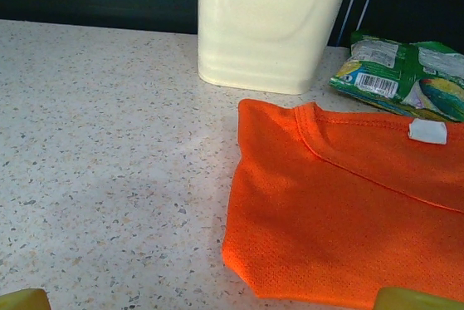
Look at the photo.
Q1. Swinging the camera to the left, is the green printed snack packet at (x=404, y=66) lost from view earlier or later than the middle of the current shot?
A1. earlier

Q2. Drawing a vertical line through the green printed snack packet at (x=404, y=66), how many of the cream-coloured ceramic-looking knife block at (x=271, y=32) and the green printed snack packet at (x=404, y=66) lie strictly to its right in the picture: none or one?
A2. none

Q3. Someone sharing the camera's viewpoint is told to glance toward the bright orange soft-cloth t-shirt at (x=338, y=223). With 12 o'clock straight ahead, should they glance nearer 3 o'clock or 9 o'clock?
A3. 3 o'clock

